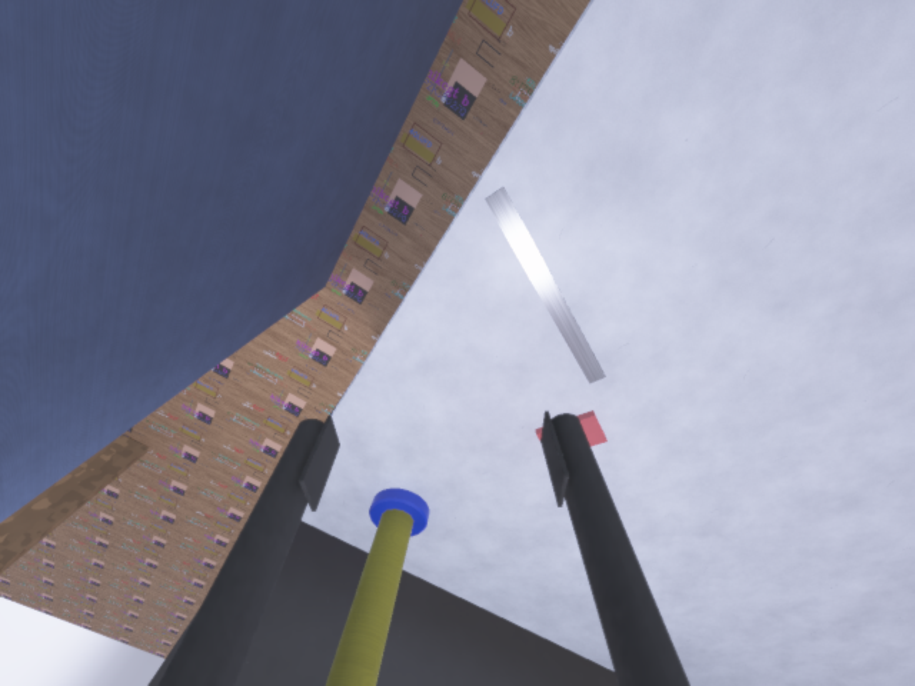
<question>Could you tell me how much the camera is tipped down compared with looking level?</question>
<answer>61°</answer>
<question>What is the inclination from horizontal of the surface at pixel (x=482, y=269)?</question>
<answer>0°</answer>
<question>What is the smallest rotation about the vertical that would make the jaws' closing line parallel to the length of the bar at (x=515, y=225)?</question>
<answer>59°</answer>
